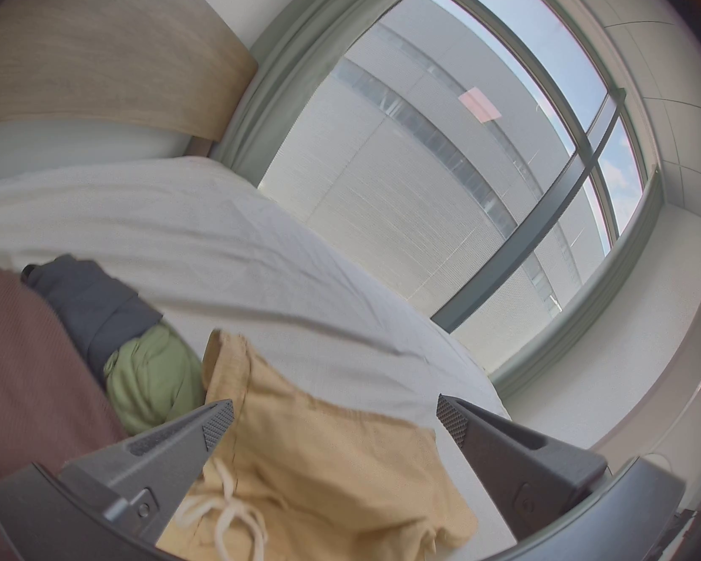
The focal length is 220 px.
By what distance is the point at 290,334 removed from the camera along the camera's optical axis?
1.134 ft

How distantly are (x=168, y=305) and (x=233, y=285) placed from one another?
0.123 m

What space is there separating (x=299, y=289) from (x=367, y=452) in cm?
34.5

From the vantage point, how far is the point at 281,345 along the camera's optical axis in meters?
0.314

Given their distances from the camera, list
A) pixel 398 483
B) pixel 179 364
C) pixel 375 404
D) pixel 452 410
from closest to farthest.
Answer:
pixel 452 410, pixel 179 364, pixel 398 483, pixel 375 404

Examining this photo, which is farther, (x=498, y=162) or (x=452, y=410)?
(x=498, y=162)

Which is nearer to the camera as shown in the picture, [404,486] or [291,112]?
[404,486]

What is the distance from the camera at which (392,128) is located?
36.77 inches

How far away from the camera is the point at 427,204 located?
109.8 cm

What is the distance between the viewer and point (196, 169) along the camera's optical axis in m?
0.592

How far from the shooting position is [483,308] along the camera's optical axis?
1.263 meters

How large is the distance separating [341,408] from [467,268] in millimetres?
1253

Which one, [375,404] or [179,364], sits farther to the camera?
[375,404]

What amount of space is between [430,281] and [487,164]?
744mm

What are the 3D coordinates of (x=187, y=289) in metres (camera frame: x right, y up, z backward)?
(-0.226, -0.011, -0.255)

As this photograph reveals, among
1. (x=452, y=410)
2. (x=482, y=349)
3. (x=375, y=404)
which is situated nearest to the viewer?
(x=452, y=410)

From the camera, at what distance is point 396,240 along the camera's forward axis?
116.6cm

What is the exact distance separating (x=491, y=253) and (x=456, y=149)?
647 mm

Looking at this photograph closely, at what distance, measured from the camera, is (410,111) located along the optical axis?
0.904 metres

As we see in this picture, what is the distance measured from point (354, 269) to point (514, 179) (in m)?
1.103

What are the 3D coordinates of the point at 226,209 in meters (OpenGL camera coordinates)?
(-0.336, 0.200, -0.533)

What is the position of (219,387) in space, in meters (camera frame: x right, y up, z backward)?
(-0.097, -0.080, -0.134)

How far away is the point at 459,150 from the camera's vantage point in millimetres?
991
